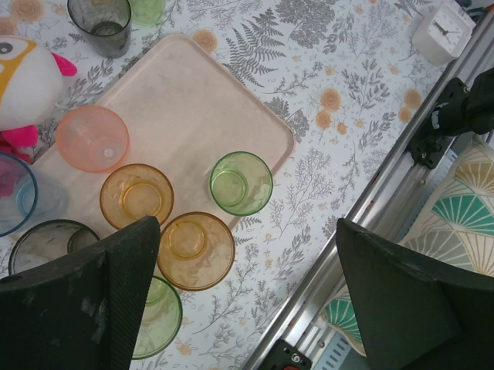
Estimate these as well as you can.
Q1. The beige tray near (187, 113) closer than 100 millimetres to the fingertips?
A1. no

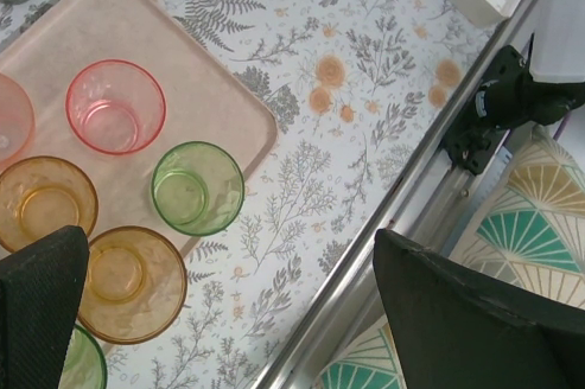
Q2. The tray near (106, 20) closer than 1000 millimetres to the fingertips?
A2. yes

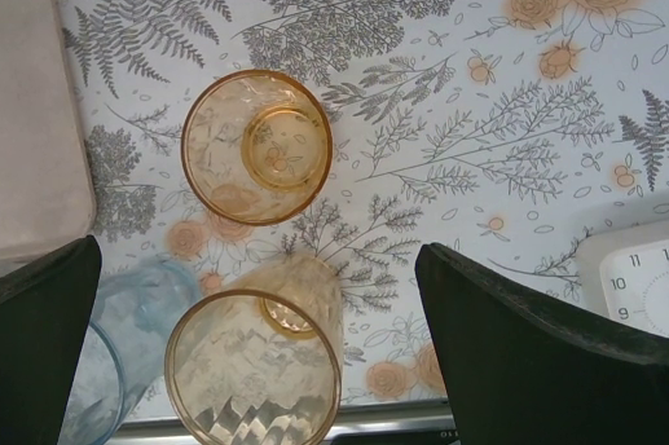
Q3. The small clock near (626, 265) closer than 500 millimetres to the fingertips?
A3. yes

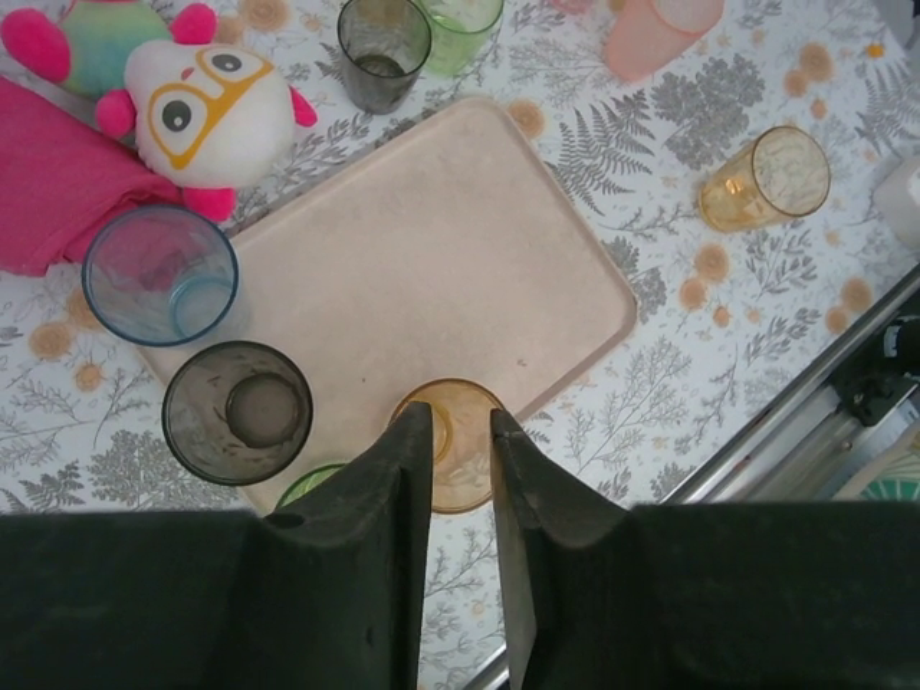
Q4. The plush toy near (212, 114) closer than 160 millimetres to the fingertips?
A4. no

